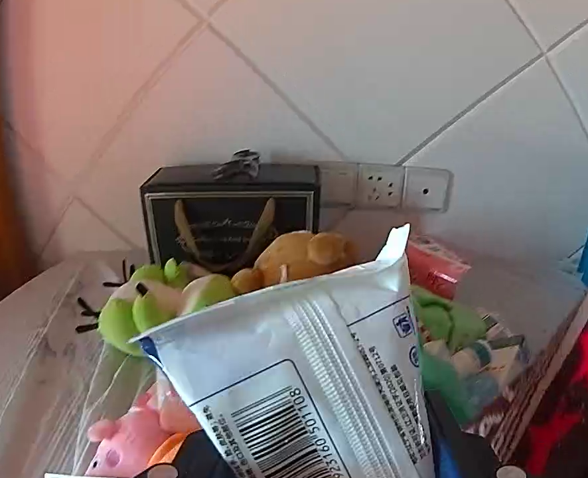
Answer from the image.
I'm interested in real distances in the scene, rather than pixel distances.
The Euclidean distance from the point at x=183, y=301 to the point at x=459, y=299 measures 42.3 cm.
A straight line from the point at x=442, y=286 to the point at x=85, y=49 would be 72.0 cm long.
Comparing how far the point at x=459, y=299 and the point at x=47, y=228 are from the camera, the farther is the point at x=47, y=228.
